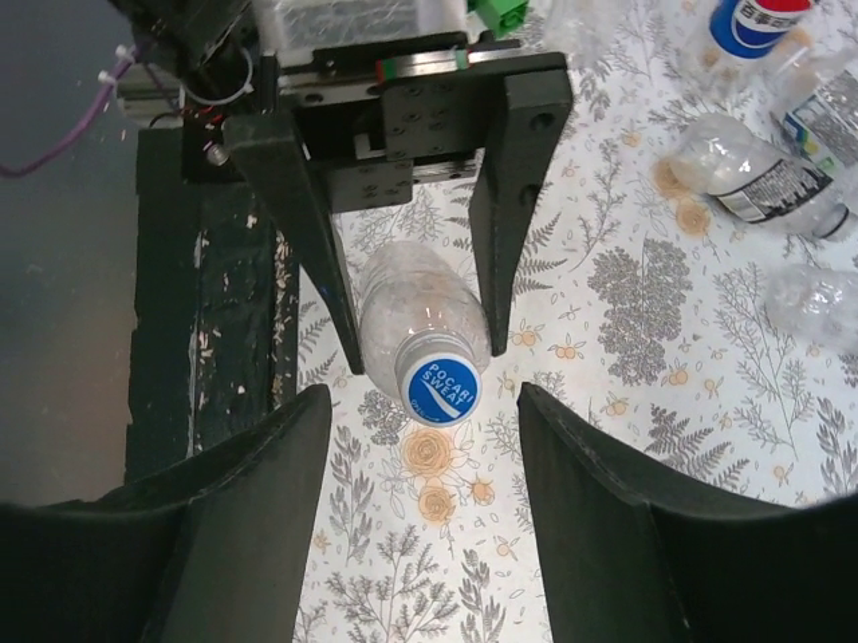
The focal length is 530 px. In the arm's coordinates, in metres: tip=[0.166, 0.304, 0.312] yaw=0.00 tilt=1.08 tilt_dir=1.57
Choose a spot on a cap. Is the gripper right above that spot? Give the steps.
Cap: at (439, 382)
Where the gripper would land: (425, 403)
Offset right in the picture ≈ 0.005 m
Offset up in the picture ≈ 0.008 m
Picture right, in the arm's axes = (cos(yaw), sin(yaw)) = (cos(0.00), sin(0.00)) = (1.000, 0.000)
Picture up, in the arm's axes = (-sin(yaw), cos(yaw)) = (0.000, 1.000)
Move = offset right × picture right + offset up × picture up = 0.005 × (1.000, 0.000) + 0.008 × (0.000, 1.000) = (0.005, 0.008) m
Goal = tip + move = (0.166, 0.304) + (0.005, 0.008) = (0.171, 0.312) m
Distance to move = √(0.005² + 0.008²) = 0.009 m
Lined up (within 0.02 m)? 0.009 < 0.02, so yes
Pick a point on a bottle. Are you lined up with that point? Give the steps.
Bottle: at (424, 328)
Where the gripper would land: (425, 403)
Offset right in the picture ≈ -0.001 m
Offset up in the picture ≈ 0.032 m
Picture right, in the arm's axes = (cos(yaw), sin(yaw)) = (cos(0.00), sin(0.00)) = (1.000, 0.000)
Picture up, in the arm's axes = (-sin(yaw), cos(yaw)) = (0.000, 1.000)
Move = offset right × picture right + offset up × picture up = -0.001 × (1.000, 0.000) + 0.032 × (0.000, 1.000) = (-0.001, 0.032) m
Goal = tip + move = (0.166, 0.304) + (-0.001, 0.032) = (0.165, 0.336) m
Distance to move = √((-0.001)² + 0.032²) = 0.032 m
Lined up (within 0.02 m)? 0.032 ≥ 0.02, so no
